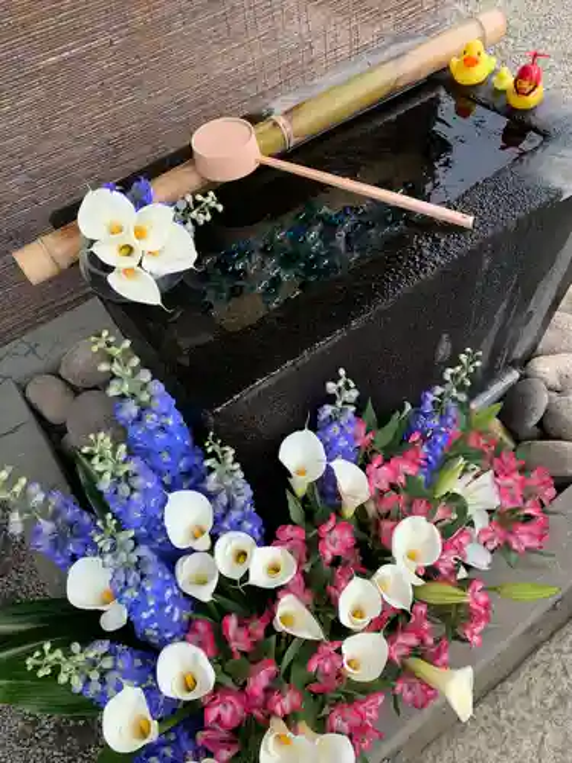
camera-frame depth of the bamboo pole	1.66 m
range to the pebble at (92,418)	1.81 m
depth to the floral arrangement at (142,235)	1.37 m
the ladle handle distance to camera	1.51 m
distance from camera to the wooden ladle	1.56 m
